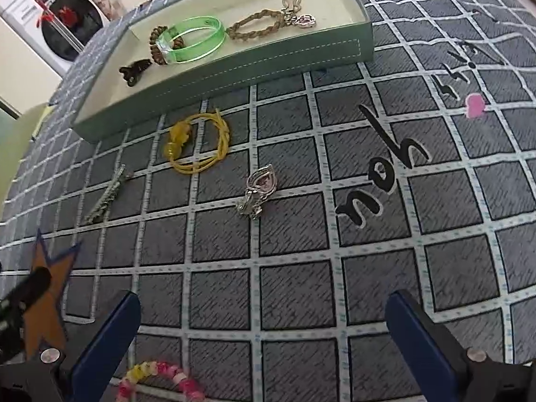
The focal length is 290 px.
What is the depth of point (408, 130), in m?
0.155
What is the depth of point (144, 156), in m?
0.224
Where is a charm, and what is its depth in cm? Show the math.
Pixel: (263, 181)
Edge pixels: (242, 214), (272, 166)
Apparent size = sqrt((272 - 242)^2 + (214 - 166)^2) = 57 px
Actual size: about 3.4 cm
Depth = focal length * actual size / apparent size = 290 * 3.4 / 57 = 17.3 cm
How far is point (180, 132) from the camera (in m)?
0.211
